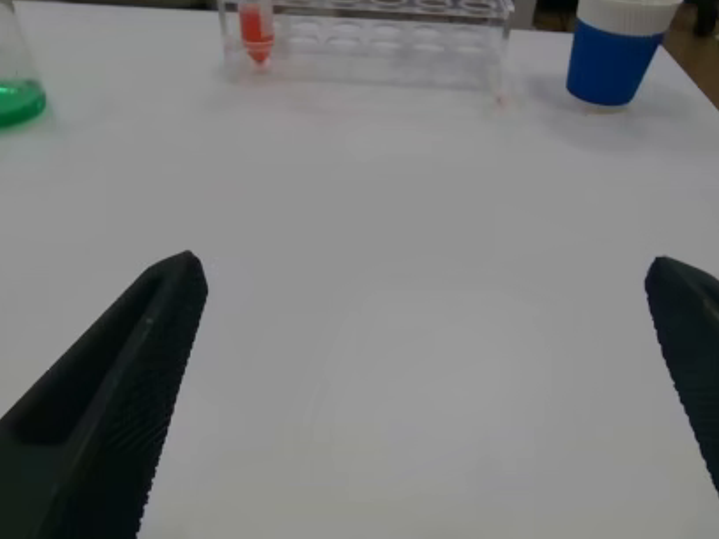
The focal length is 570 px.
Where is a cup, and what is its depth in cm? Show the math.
Location: (628, 4)
Edge pixels: (575, 34), (659, 46)
Span in pixels = √((659 - 575)² + (46 - 34)²) = 85 px
Physical span ≈ 6.6 cm
Depth = focal length · physical span / span in pixels = 570 · 6.6 / 85 = 44.3 cm
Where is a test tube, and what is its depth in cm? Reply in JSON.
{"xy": [259, 34], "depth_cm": 47.9}
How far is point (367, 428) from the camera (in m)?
0.257
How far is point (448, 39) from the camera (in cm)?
48.8
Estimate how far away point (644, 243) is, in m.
0.365
